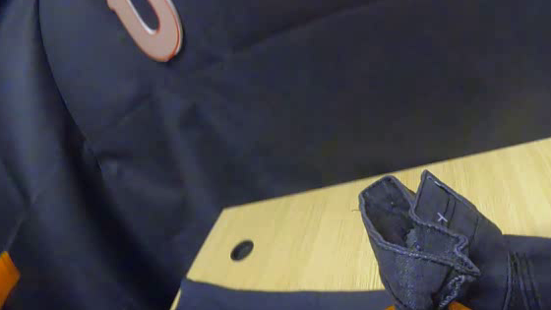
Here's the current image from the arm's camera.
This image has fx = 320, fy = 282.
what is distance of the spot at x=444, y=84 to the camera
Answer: About 17in from the camera.
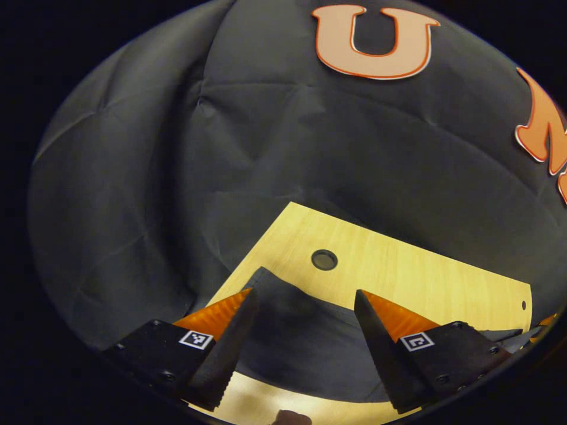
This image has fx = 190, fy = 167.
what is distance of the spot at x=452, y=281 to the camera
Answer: About 12in from the camera.
